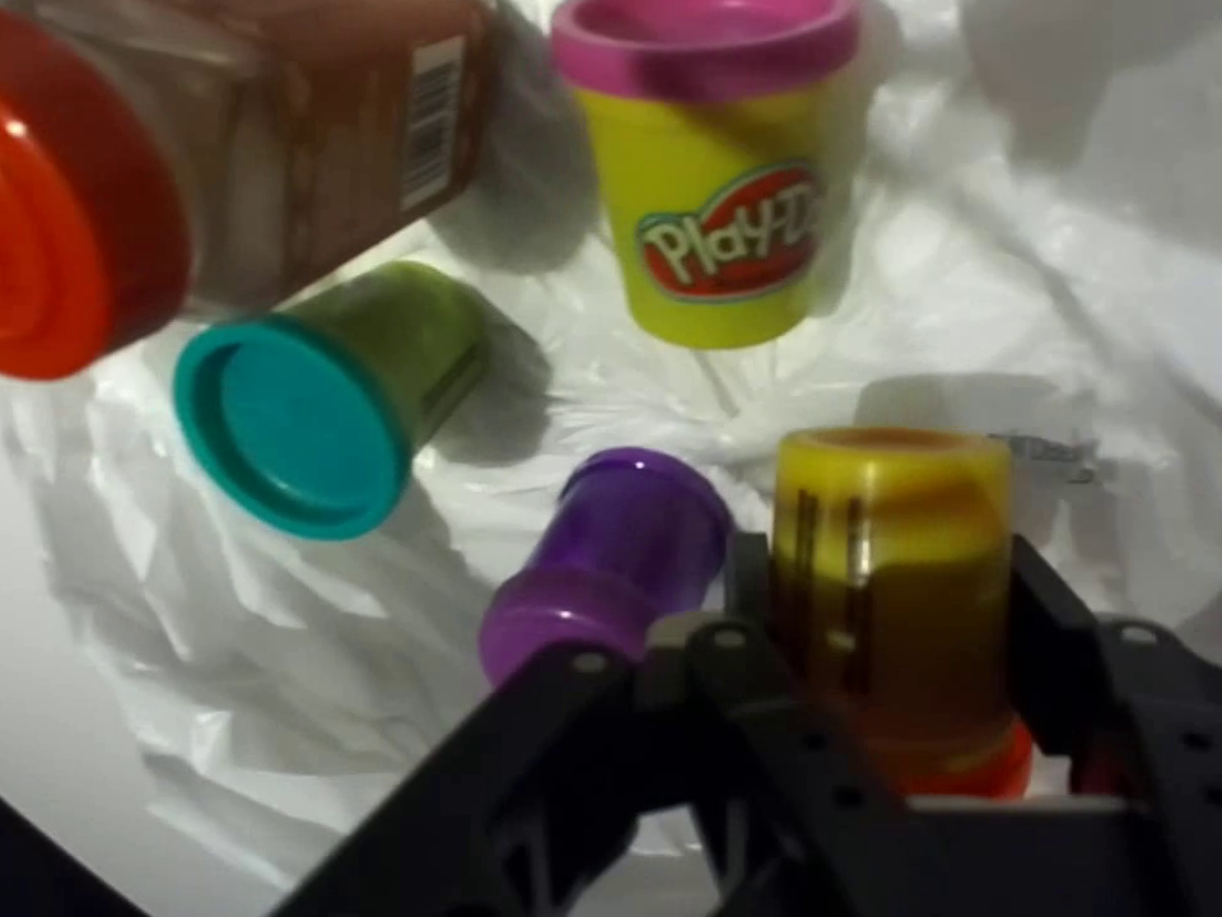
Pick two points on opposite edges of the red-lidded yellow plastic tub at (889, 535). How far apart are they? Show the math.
True size ≈ 3.4 cm
Edge pixels: (780, 621), (1006, 607)
Size in pixels = √((1006 - 780)² + (621 - 607)²) = 226 px
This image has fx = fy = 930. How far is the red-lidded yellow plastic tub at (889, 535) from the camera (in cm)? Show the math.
Depth = focal length · true size / size in pixels = 930 · 3.4 / 226 = 14.0 cm
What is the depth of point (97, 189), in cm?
10.9
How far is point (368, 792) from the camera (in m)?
0.191
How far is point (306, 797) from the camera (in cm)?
19.0
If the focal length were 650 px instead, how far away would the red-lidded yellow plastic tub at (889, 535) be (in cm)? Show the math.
Depth = focal length · true size / size in pixels = 650 · 3.4 / 226 = 9.8 cm
